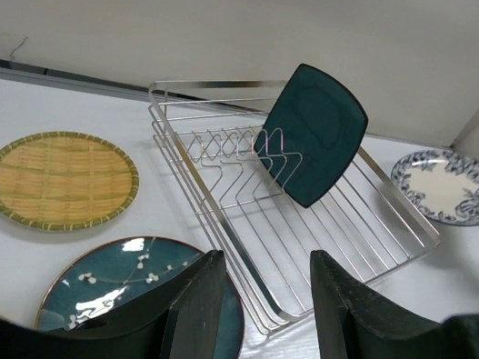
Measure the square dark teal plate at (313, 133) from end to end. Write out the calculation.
Physical size ≈ 18.9 cm
Edge pixels: (277, 184), (343, 85)
Size in the image = √((343 - 277)² + (184 - 85)²) = 119 px
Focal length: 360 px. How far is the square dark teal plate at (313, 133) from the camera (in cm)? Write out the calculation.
Depth = focal length × physical size / size in the image = 360 × 18.9 / 119 = 57.2 cm
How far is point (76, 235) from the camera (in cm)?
44.5
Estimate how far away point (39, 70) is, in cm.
61.1
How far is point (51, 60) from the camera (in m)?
0.606
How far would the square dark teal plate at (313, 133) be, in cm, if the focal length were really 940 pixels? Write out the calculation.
Depth = focal length × physical size / size in the image = 940 × 18.9 / 119 = 149.3 cm
